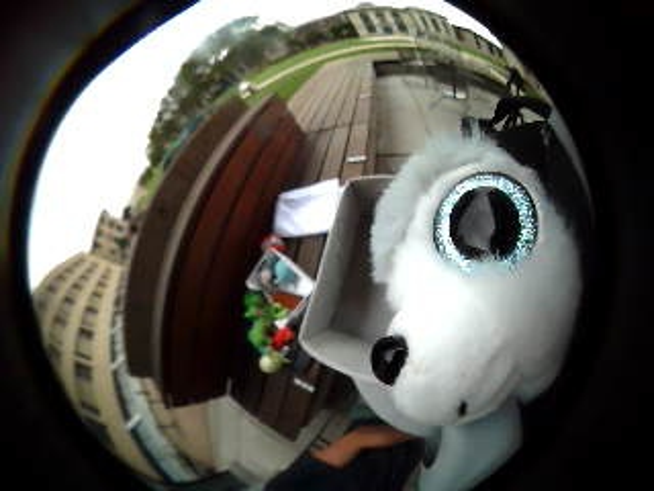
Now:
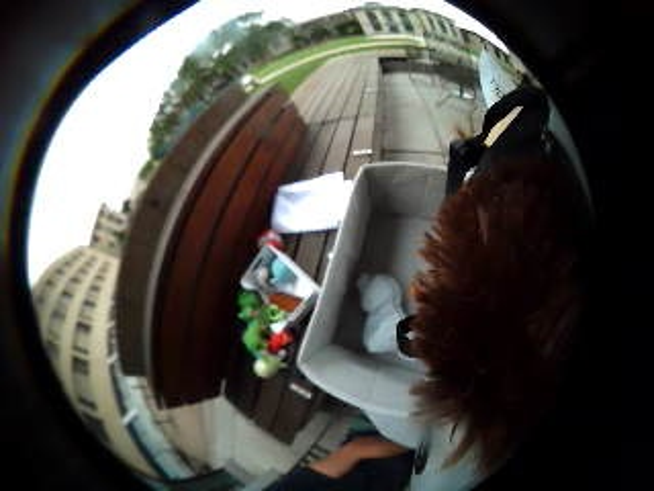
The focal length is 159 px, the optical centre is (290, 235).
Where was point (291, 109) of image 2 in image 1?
[288, 118]
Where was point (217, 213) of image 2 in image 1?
[223, 220]
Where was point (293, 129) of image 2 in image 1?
[291, 138]
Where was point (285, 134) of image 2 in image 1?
[283, 142]
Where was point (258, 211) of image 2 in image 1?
[261, 217]
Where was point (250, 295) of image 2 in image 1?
[255, 295]
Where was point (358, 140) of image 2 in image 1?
[353, 147]
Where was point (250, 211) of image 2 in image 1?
[253, 217]
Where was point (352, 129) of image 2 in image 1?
[347, 137]
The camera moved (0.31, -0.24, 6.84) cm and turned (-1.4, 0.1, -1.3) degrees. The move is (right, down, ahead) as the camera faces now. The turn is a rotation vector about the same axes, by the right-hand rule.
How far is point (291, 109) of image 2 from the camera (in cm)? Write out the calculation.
In image 1: (288, 118)
Lens distortion: too large to triangulate
Depth: about 112.3 cm
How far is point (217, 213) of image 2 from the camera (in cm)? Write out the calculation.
In image 1: (223, 220)
Lens distortion: small
Without the rotation = (223, 220) rotated by (1.4, -0.1, 1.3) degrees = (223, 215)
Parallax in x = 223 - 217 = 6 px, too small to triangulate
Depth: about 81.0 cm
